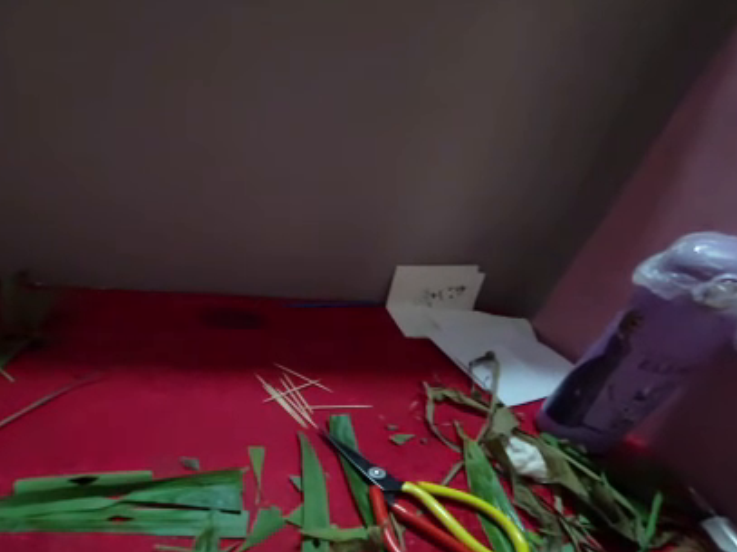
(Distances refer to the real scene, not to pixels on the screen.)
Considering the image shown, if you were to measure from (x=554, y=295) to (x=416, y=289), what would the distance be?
0.142 metres

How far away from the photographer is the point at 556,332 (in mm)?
622

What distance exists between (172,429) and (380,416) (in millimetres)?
161

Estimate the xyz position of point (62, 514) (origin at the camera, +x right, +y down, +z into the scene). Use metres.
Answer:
(-0.172, 0.178, 0.284)

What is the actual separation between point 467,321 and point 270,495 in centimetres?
35.5

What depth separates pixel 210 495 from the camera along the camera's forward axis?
321 mm

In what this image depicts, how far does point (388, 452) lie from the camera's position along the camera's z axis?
0.402 meters

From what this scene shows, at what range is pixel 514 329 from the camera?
624 millimetres

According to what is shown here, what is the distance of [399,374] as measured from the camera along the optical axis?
1.621 ft

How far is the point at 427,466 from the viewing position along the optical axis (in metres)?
0.395

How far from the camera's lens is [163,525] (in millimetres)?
293

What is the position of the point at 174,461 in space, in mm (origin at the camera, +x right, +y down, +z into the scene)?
(-126, 161, 342)

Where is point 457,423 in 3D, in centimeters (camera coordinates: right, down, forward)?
(7.0, 15.7, 44.8)

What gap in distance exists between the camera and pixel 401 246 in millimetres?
640

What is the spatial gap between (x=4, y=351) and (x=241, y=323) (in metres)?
0.208

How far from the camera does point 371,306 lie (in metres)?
0.630
